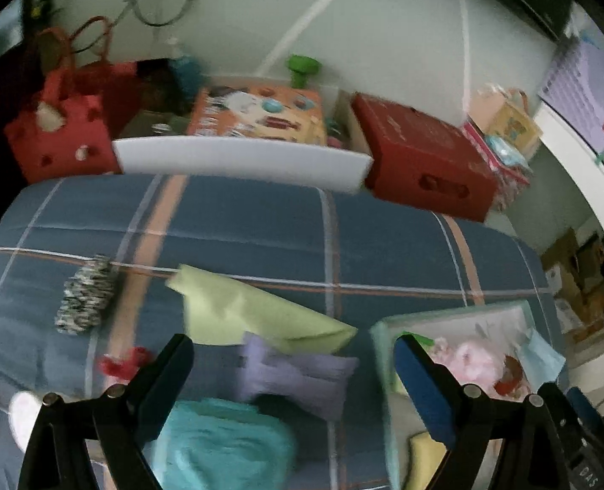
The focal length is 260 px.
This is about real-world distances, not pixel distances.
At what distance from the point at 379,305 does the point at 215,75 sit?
605 mm

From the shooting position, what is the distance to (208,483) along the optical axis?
0.089 meters

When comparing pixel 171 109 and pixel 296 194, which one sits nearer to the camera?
pixel 296 194

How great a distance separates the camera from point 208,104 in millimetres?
403

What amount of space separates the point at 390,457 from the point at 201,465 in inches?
6.64

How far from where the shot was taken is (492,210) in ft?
2.003

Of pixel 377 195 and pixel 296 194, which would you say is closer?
pixel 296 194

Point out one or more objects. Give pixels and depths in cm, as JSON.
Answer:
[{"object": "speckled scrunchie", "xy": [86, 297], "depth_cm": 18.1}, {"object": "teal cloth", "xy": [225, 457], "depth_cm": 10.1}, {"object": "plaid blanket", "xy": [250, 228], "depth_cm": 29.8}, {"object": "green cloth", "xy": [250, 313], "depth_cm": 22.9}]

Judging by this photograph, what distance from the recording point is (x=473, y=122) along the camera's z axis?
557 millimetres

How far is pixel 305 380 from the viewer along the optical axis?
18.0 centimetres

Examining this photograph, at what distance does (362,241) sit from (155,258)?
0.801 feet

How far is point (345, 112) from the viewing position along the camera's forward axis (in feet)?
1.697

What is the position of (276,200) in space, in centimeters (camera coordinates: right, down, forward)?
(-3.3, -5.8, 33.4)

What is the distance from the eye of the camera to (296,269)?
0.277 meters

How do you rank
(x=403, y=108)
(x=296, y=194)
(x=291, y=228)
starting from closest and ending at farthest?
(x=291, y=228), (x=296, y=194), (x=403, y=108)

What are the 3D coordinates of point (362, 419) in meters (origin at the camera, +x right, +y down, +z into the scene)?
(0.058, 0.160, 0.197)

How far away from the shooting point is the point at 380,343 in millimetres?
223

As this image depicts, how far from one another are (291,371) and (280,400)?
44 mm
